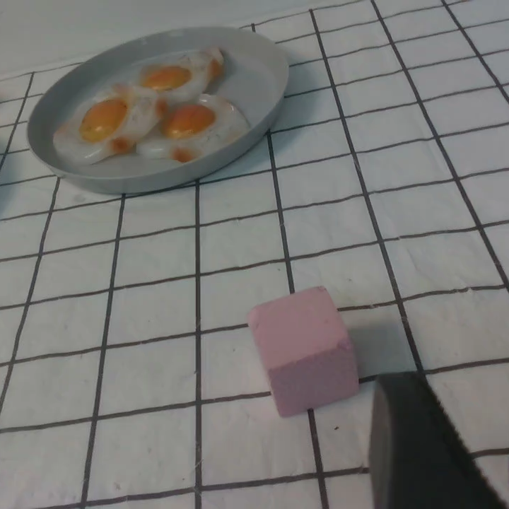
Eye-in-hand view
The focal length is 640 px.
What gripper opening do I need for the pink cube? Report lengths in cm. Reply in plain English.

Side to side, the width of the pink cube is about 3.5 centimetres.

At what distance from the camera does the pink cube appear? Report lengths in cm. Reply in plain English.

From the viewpoint of this photo, the pink cube is 24.4 centimetres away.

